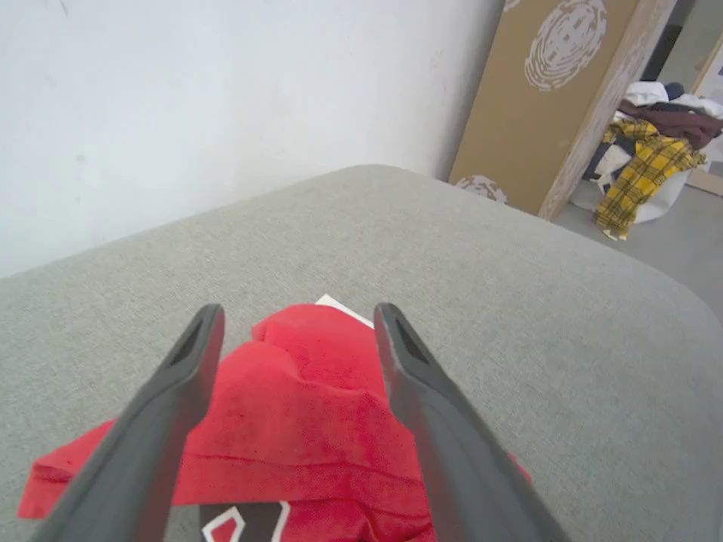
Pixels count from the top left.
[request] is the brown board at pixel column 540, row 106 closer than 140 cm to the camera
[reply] yep
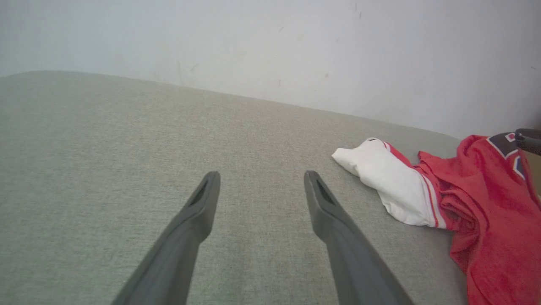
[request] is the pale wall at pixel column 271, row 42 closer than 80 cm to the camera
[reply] yep
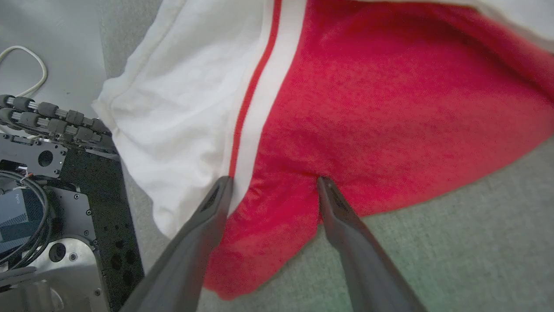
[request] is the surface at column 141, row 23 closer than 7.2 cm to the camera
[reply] nope
